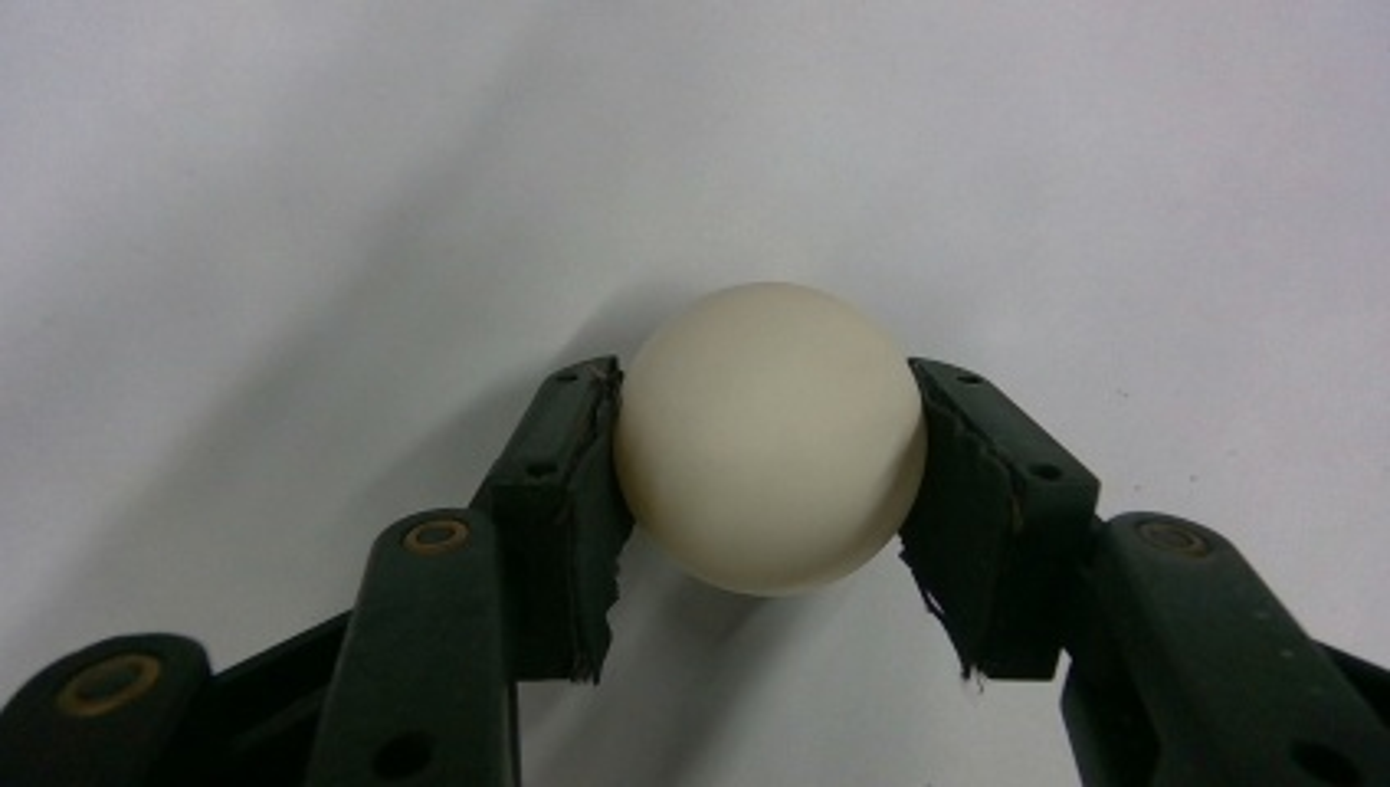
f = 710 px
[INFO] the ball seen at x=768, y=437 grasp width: 3.6 cm
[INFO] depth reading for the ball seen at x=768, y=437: 7.9 cm
